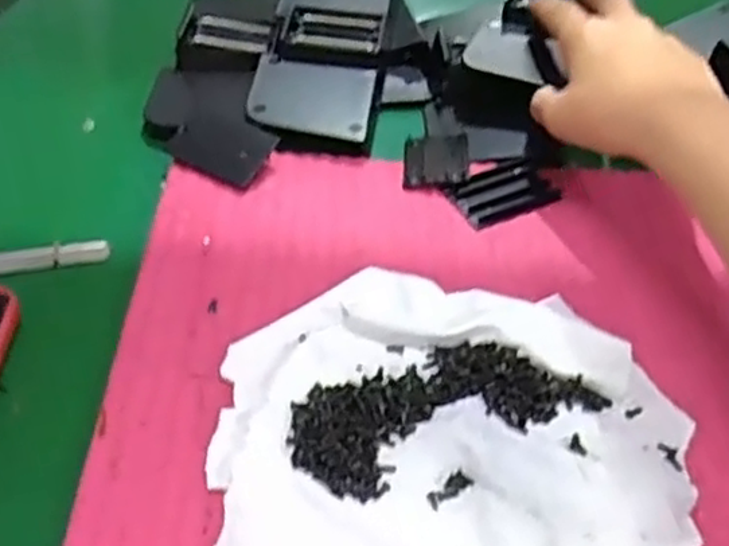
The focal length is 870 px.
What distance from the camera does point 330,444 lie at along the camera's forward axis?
34.4cm

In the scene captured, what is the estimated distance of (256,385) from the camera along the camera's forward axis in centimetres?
36.7

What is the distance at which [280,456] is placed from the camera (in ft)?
1.132

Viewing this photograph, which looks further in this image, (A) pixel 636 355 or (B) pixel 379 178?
(B) pixel 379 178

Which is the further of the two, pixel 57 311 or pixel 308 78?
pixel 308 78

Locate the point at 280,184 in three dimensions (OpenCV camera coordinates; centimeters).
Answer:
(-4.5, -4.7, 46.6)

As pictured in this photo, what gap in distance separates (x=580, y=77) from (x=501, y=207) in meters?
0.077

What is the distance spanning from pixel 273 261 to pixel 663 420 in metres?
0.189

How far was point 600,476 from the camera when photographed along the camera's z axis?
349mm

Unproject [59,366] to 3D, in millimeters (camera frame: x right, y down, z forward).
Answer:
(-138, 42, 391)

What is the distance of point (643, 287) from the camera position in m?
0.425

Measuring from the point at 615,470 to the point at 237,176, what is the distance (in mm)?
236

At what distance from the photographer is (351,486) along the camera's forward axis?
0.339m

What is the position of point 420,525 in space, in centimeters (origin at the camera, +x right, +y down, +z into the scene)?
(2.1, 9.5, 33.1)

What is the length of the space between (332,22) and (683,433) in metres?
0.313

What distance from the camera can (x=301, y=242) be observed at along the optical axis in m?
0.434

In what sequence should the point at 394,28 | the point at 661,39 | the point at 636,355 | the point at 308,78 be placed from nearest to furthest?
the point at 636,355
the point at 661,39
the point at 308,78
the point at 394,28

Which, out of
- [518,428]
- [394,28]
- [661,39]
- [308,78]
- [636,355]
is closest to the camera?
[518,428]

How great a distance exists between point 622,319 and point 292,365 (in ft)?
0.511

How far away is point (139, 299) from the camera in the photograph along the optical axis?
398mm

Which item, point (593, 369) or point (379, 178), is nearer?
point (593, 369)

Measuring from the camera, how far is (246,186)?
1.510 ft

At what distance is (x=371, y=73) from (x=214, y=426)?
0.804 ft
